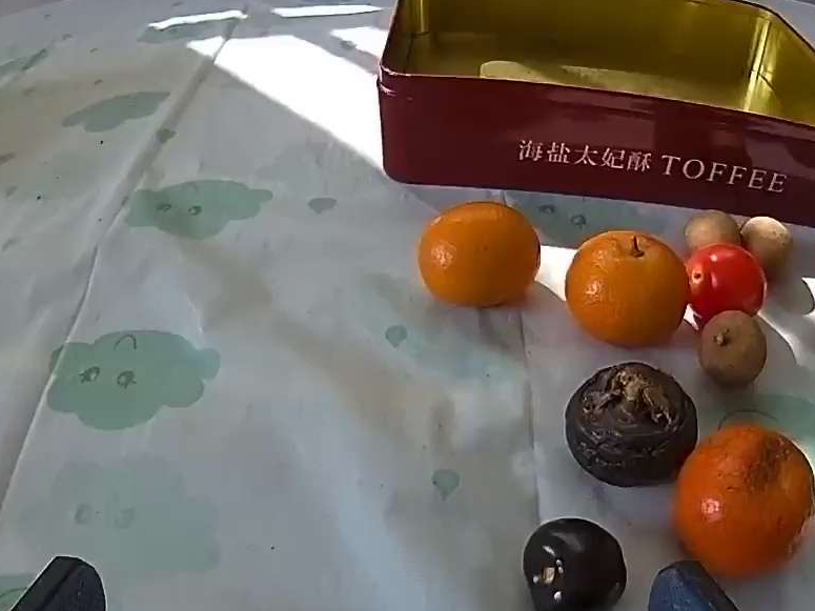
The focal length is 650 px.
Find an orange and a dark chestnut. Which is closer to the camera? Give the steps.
Orange: at (480, 251), depth: about 20.4 cm
Dark chestnut: at (573, 561), depth: about 14.4 cm
Compare the depths: 14.4 < 20.4
Answer: dark chestnut
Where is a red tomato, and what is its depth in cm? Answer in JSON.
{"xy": [726, 281], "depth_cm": 19.6}
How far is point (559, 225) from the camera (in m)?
0.250
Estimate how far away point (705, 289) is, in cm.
20.0
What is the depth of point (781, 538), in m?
0.135
